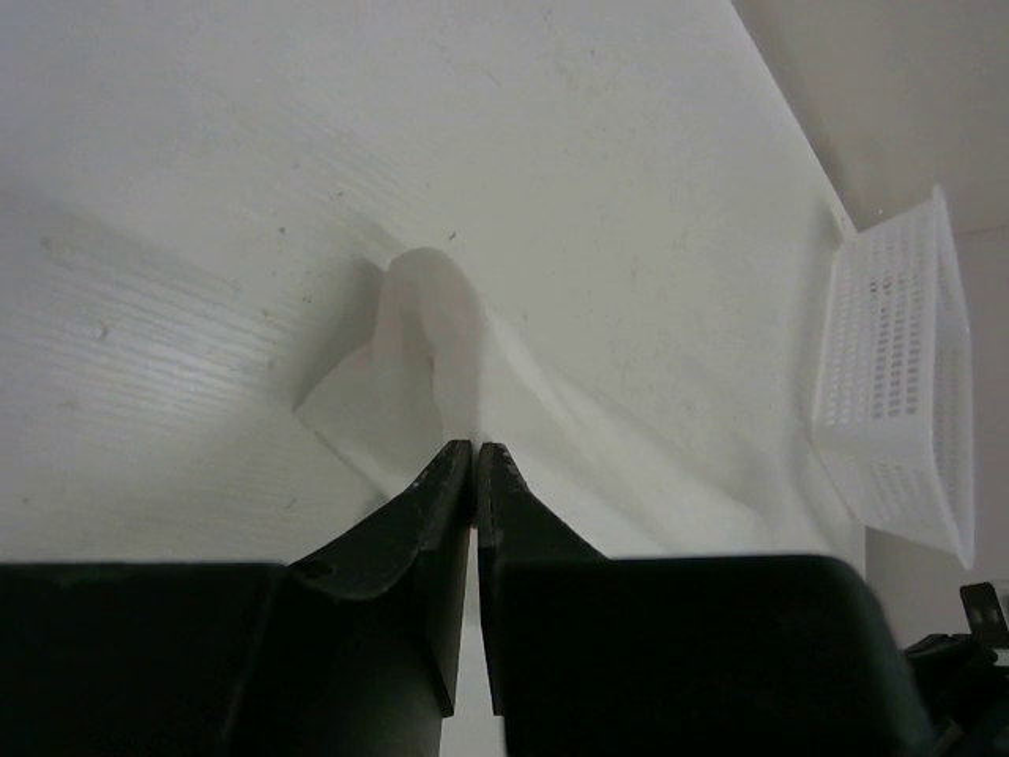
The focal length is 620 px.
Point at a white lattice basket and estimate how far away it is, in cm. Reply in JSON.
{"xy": [894, 406], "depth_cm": 53.1}
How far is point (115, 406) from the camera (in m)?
0.165
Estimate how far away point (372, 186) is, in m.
0.233
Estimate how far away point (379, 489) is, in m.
0.226
